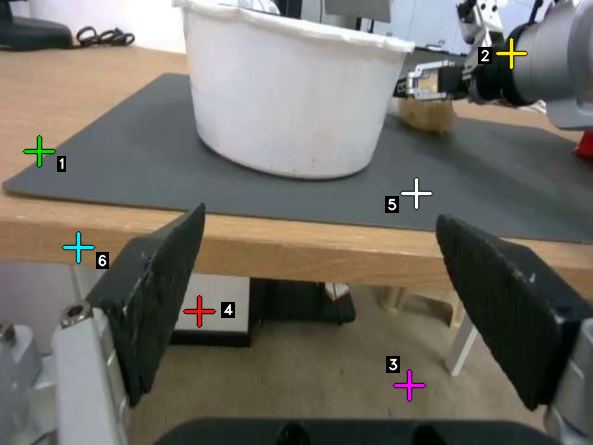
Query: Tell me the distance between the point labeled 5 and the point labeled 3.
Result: about 98.3 centimeters
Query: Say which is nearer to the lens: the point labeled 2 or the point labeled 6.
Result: the point labeled 6
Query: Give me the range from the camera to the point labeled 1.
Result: about 25.5 centimeters
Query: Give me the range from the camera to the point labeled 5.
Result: about 30.5 centimeters
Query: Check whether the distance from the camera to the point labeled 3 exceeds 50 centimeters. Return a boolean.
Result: true
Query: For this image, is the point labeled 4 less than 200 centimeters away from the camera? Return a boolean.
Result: true
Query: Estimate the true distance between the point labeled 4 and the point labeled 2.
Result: about 99.9 centimeters
